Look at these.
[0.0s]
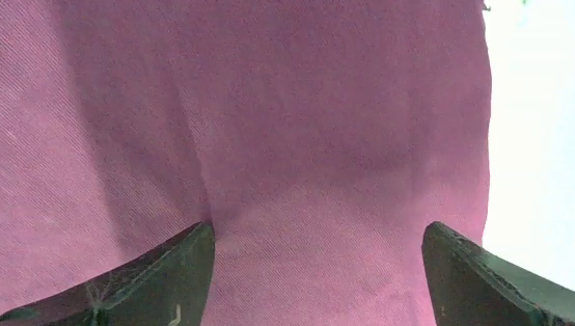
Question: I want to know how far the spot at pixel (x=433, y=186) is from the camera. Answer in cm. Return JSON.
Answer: {"answer_cm": 17.0}

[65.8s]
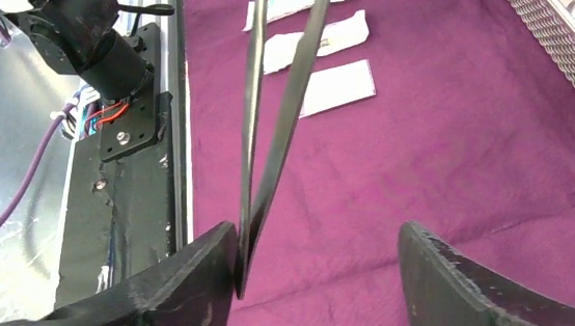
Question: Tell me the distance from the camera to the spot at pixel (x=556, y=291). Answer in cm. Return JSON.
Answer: {"answer_cm": 25.7}

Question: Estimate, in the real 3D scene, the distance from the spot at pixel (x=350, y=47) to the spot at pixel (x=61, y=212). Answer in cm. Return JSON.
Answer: {"answer_cm": 33.7}

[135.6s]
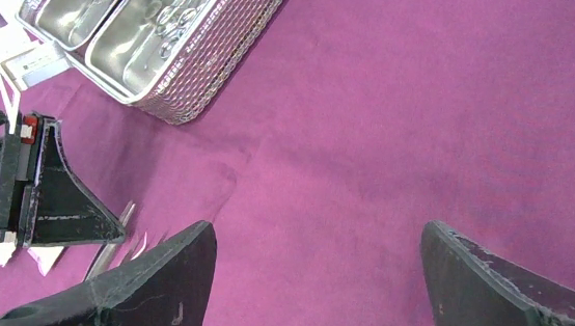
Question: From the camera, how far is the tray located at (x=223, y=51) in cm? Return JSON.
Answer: {"answer_cm": 42.0}

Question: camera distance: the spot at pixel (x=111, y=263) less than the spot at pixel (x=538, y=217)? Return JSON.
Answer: {"answer": false}

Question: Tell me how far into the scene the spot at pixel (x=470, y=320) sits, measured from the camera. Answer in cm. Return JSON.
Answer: {"answer_cm": 9.7}

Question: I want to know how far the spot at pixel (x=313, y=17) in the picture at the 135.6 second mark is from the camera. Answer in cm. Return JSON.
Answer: {"answer_cm": 41.8}

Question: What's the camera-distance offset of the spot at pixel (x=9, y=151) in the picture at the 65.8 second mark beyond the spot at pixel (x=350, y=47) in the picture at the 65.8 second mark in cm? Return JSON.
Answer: {"answer_cm": 14.5}

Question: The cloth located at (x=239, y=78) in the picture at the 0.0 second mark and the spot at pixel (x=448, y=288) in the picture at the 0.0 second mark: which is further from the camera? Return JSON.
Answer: {"answer": "cloth located at (x=239, y=78) in the picture at the 0.0 second mark"}

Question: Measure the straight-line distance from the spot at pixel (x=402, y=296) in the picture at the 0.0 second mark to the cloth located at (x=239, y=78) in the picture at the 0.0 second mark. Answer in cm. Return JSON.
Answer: {"answer_cm": 11.0}

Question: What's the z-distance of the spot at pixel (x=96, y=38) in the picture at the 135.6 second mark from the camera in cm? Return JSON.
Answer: {"answer_cm": 49.9}

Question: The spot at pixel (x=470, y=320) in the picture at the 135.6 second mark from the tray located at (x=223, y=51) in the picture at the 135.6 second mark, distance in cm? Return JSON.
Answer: {"answer_cm": 36.5}

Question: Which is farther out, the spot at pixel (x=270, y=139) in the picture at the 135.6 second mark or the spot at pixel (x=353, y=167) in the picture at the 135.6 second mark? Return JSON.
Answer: {"answer": "spot at pixel (x=270, y=139) in the picture at the 135.6 second mark"}

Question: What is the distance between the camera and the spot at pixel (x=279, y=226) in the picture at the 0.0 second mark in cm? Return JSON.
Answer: {"answer_cm": 16.1}

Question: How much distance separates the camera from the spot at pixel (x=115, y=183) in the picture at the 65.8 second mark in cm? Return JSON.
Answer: {"answer_cm": 46.6}

